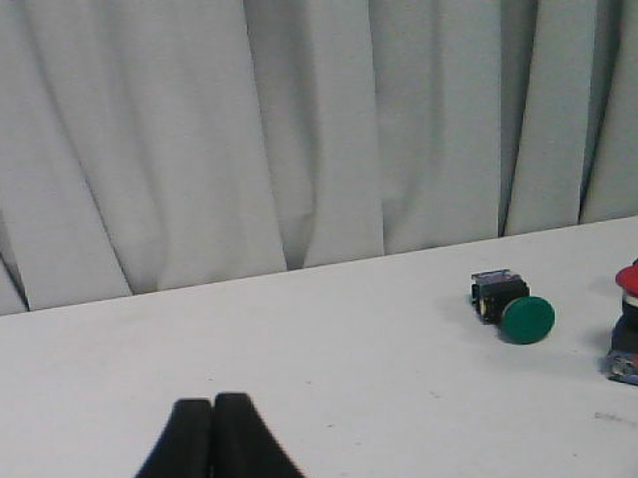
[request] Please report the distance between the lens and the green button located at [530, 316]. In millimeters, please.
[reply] 494
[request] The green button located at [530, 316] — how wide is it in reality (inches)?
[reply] 1.5
